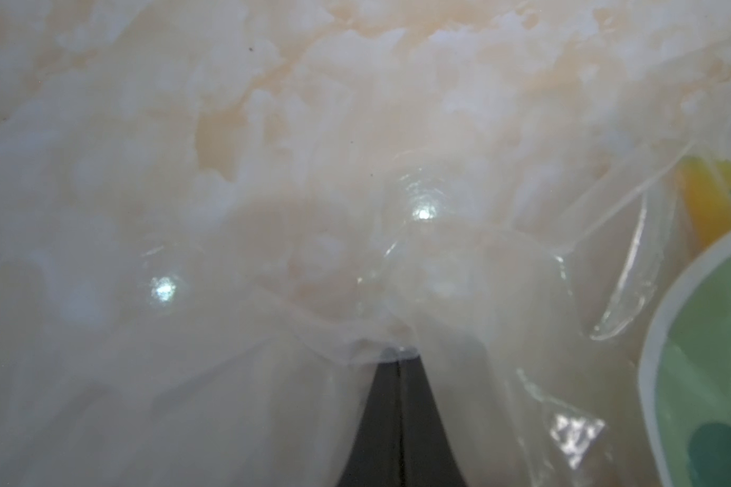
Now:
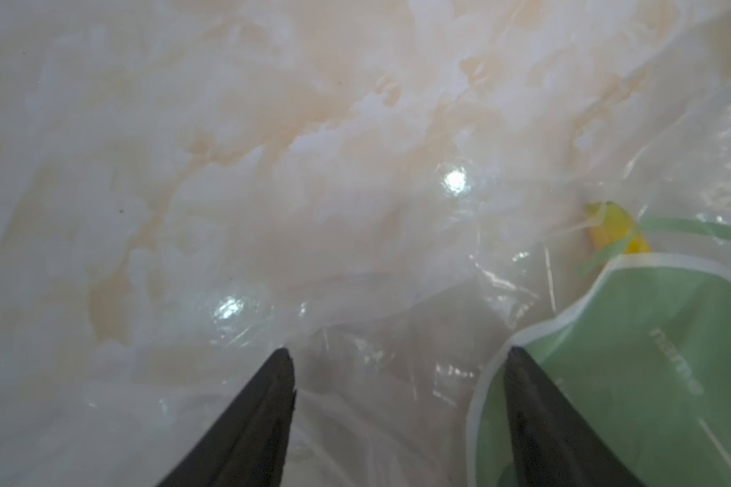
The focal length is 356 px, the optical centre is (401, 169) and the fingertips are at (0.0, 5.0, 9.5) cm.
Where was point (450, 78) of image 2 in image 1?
[583, 21]
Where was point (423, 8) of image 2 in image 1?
out of view
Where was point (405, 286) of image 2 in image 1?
[517, 193]
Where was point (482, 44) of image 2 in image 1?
[615, 1]
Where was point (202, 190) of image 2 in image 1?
[337, 52]
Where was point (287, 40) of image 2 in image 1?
out of view
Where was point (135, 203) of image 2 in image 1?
[266, 46]
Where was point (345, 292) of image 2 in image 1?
[460, 184]
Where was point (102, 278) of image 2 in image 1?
[216, 107]
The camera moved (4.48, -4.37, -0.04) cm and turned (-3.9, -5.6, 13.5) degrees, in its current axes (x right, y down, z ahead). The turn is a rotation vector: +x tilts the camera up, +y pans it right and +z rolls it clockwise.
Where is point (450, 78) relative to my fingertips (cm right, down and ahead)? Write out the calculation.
In image 1: (583, 21)
Lens distortion: small
Corrected for the turn = (583, 21) rotated by (3.9, 5.6, -13.5) degrees = (589, -64)
Shift in y = -64 - 78 = -142 px
Pixels from centre = -64 - 169 = -233 px
Depth = (focal length * move down - pixels from centre * move ahead) / shift = (356 * (-4.37) - (-233) * (-0.04)) / (-142) = (-1555.72 - 9.32) / (-142) = -1565.04 / (-142) = 11.0 cm
Right of the camera: about 1.5 cm
Down from the camera: about -2.6 cm
Offset = (right, down, depth) - fingertips = (1.5, -2.6, 11.0) - (0.0, 5.0, 9.5) = (1.5, -7.6, 1.5) cm
Between the fingers? no
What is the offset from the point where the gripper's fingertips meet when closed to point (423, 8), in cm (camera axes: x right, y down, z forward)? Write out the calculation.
In image 1: out of view, so can't triangulate
Estimated depth: about 11.6 cm
Right of the camera: about 0.7 cm
Down from the camera: about -4.9 cm
Offset = (right, down, depth) - fingertips = (0.7, -4.9, 11.6) - (0.0, 5.0, 9.5) = (0.7, -9.9, 2.1) cm
Between the fingers? no
